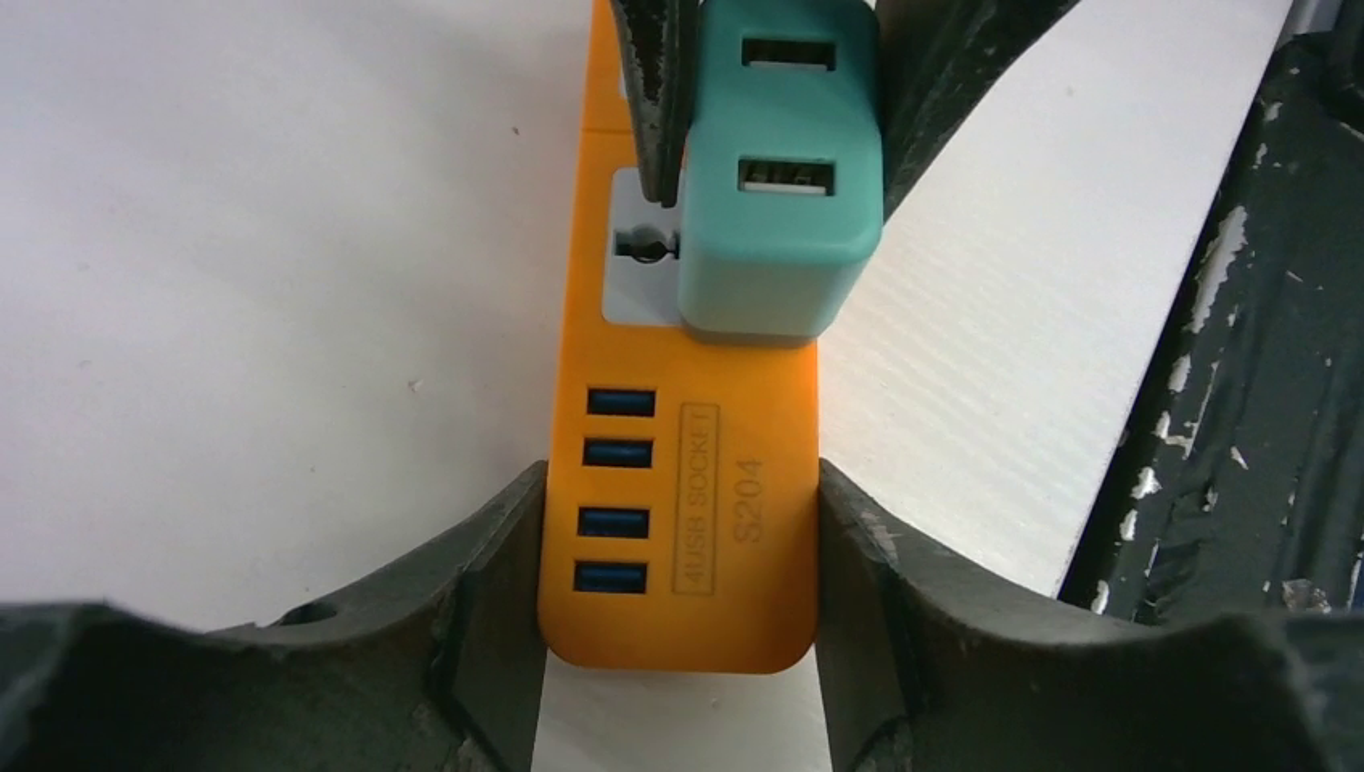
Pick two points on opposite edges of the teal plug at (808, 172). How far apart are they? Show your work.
Actual size: about 2.5 cm
Edges: (688, 169), (882, 174)
Size in the image = sqrt((882 - 688)^2 + (174 - 169)^2) = 194 px
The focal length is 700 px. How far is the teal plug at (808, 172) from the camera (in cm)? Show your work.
Depth = focal length * actual size / size in the image = 700 * 2.5 / 194 = 9.0 cm
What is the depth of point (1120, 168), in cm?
20.1
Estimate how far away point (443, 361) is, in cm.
15.7
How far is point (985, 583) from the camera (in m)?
0.08
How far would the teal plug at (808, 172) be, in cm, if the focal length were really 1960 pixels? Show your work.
Depth = focal length * actual size / size in the image = 1960 * 2.5 / 194 = 25.3 cm
